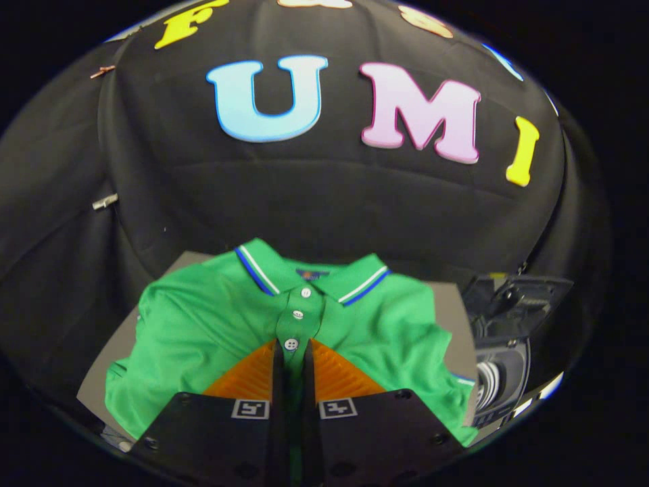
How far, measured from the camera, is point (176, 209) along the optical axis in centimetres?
65.9

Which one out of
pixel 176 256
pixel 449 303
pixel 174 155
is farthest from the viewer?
pixel 176 256

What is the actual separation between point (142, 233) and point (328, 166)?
75.4 cm

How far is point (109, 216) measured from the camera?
53.1 centimetres

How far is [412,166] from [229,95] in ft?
1.83

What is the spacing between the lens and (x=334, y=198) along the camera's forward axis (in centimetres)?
64.0

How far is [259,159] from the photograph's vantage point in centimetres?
56.8

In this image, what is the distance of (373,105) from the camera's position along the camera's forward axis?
0.47 metres

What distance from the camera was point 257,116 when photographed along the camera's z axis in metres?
0.48

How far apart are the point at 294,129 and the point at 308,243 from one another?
417 mm

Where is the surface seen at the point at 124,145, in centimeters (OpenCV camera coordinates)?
(-68.1, -42.0, 45.9)

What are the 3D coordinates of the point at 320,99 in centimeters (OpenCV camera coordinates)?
(0.7, -43.0, 45.9)

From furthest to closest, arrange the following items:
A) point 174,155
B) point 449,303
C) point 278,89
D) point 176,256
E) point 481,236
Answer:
point 176,256 > point 481,236 > point 174,155 > point 278,89 > point 449,303

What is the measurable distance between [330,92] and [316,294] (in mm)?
564

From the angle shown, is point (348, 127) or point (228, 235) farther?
point (228, 235)

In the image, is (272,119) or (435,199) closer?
(272,119)

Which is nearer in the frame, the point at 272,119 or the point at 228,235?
the point at 272,119

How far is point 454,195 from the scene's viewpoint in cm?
60.8

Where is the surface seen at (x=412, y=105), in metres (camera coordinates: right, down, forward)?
(0.254, -0.429, 0.453)

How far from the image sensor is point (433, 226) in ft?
2.23

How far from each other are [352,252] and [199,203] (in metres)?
0.56

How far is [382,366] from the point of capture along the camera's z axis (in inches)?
5.56

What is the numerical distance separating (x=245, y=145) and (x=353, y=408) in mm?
657
